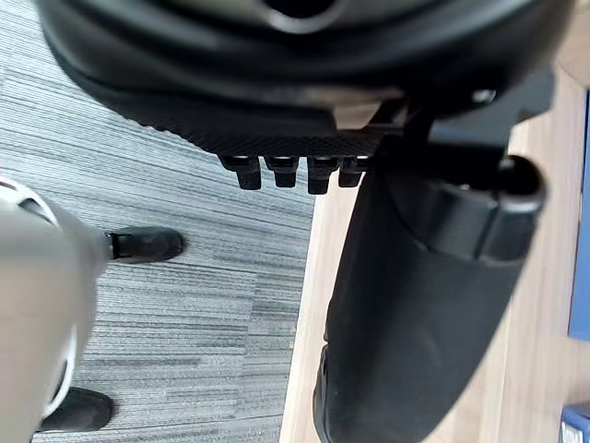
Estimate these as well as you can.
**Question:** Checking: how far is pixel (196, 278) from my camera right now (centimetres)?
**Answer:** about 55.9 cm

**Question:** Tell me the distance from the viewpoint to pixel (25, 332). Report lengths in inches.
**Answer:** about 6.4 in

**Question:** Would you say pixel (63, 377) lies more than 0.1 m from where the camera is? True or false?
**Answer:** true

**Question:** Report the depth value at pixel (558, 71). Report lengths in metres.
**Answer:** about 0.293 m

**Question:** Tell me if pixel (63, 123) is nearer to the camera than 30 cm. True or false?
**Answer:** false

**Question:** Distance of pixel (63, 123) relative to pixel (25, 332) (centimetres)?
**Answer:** about 46.5 cm

